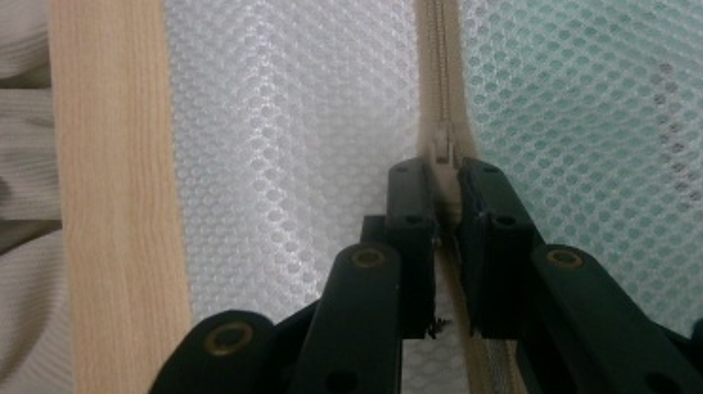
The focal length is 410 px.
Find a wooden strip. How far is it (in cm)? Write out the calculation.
Pixel: (105, 139)
Edge pixels: (61, 178), (173, 170)
Span in pixels = √((173 − 61)² + (178 − 170)²) = 112 px
Real span ≈ 3.9 cm
Depth = focal length × real span / span in pixels = 410 × 3.9 / 112 = 14.3 cm
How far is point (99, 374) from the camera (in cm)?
13.7
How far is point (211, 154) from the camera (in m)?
0.132
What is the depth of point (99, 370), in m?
0.137
